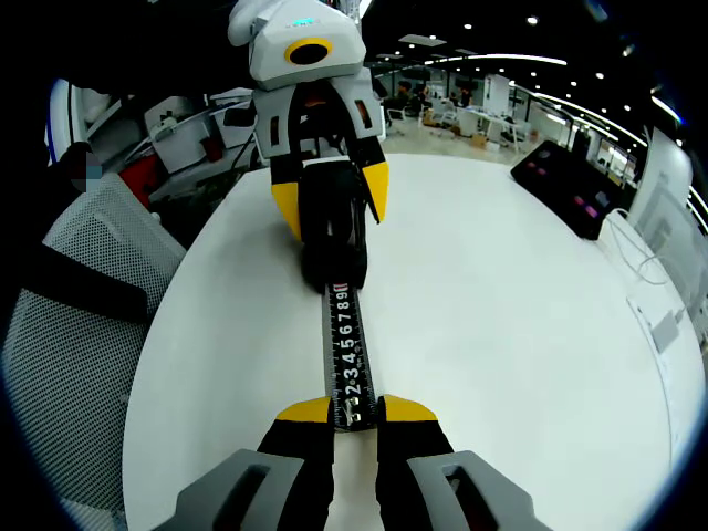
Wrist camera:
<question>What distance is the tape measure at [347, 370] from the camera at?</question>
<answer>0.129 metres</answer>
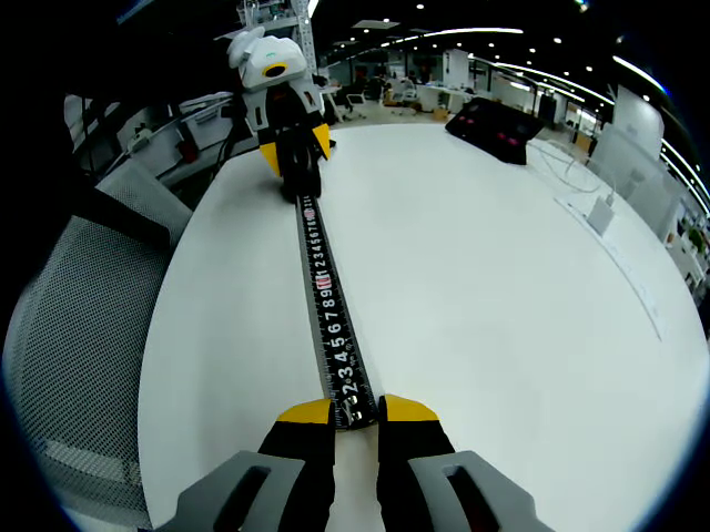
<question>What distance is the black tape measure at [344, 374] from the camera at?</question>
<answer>0.129 metres</answer>
